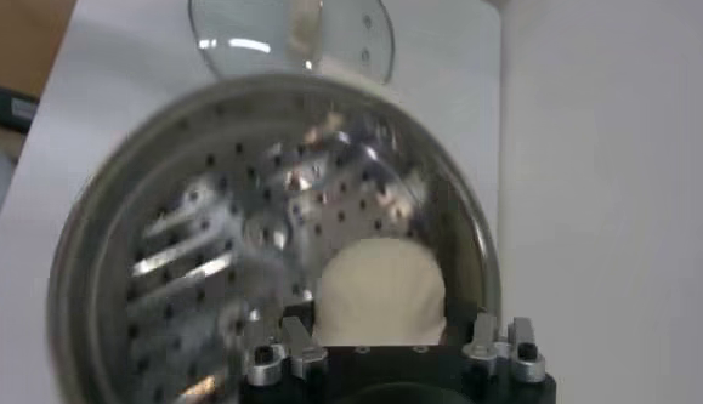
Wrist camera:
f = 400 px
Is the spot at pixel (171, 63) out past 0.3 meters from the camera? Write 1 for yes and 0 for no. 1
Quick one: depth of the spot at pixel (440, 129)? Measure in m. 0.606 meters.
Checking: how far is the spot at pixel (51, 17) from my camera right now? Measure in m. 1.258 meters.
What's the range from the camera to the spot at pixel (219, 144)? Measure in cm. 33.9 centimeters.
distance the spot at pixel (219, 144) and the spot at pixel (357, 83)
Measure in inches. 5.0 inches.
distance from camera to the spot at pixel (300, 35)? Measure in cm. 54.5 centimeters.
